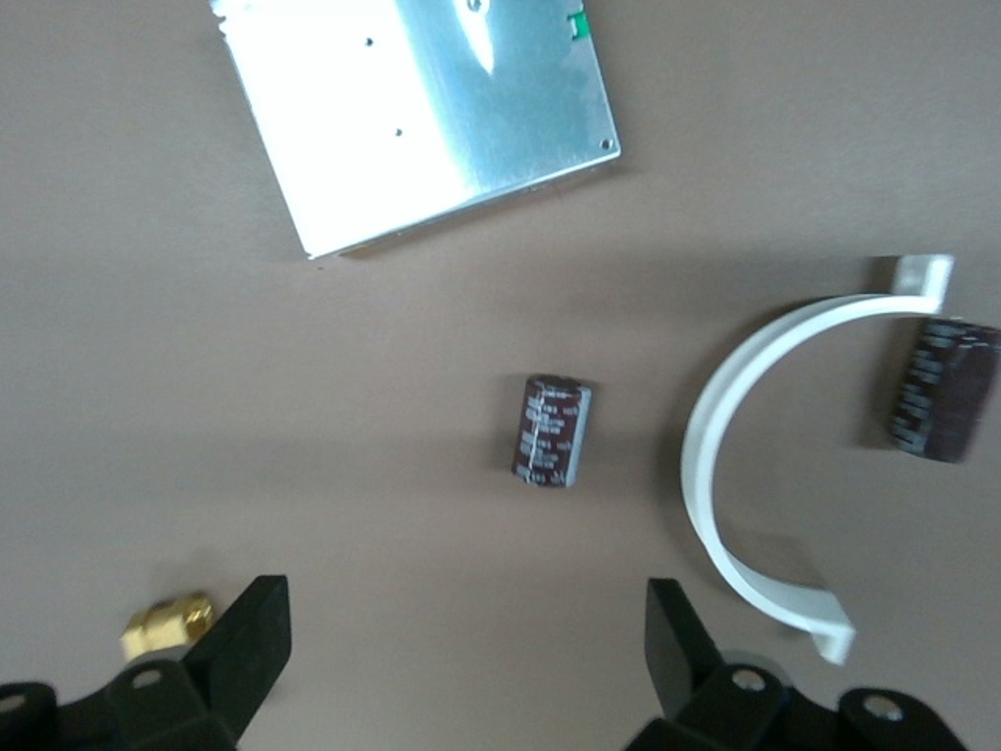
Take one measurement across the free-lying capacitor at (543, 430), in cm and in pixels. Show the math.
Actual size ~ 3.0 cm
Endpoints: (518, 426), (584, 437)
Apparent size = sqrt((584 - 518)**2 + (437 - 426)**2) = 67 px
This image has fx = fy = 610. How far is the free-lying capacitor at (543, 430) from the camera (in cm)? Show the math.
Distance = focal length * actual size / apparent size = 610 * 3.0 / 67 = 27.3 cm
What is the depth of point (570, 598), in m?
0.32
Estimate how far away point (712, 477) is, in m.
0.30
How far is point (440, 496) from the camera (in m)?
0.31
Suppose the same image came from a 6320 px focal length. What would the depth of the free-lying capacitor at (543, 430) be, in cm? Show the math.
Distance = focal length * actual size / apparent size = 6320 * 3.0 / 67 = 283.0 cm
